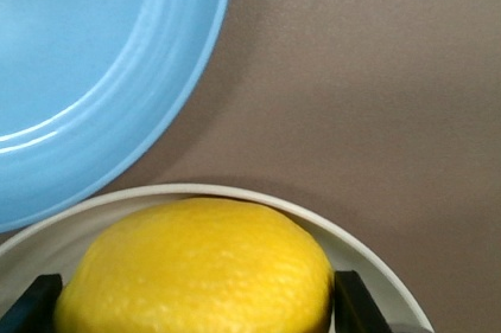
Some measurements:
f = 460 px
Checking the blue plate at (25,4) against the beige plate at (381,282), the one nearer my gripper is the beige plate.
The lemon at (197,295) is located 47mm from the end effector's fingertips.
